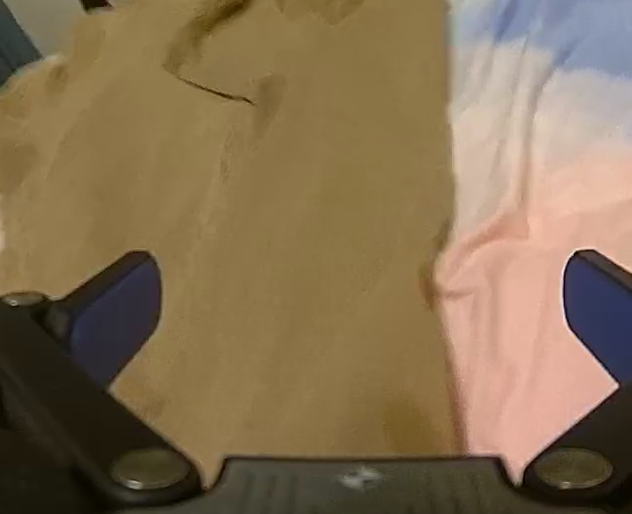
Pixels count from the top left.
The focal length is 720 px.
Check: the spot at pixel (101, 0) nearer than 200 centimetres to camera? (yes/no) yes
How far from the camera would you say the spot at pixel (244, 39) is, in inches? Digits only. 21.1
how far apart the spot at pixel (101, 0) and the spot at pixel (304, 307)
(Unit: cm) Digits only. 110.0
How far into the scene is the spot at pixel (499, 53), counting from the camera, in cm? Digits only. 40.2
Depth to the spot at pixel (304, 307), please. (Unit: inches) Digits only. 13.0
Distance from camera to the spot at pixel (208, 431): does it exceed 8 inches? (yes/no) yes
